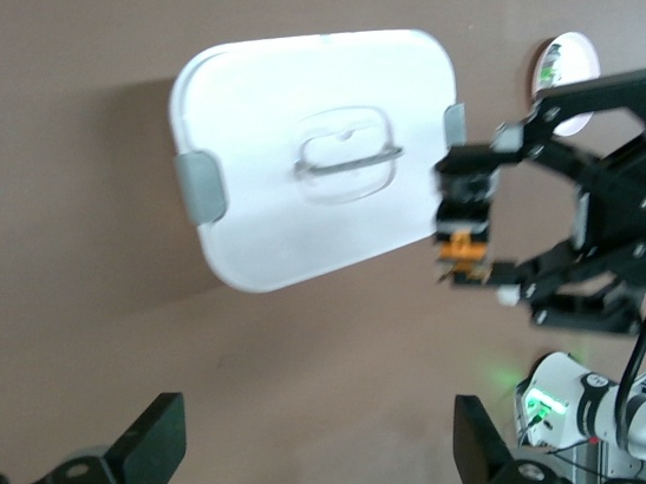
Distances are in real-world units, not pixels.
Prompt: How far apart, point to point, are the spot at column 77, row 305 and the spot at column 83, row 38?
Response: ~29.1cm

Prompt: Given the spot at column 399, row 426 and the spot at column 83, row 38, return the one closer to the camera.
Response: The spot at column 83, row 38, I think.

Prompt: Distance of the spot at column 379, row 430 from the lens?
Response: That's 78.7cm.

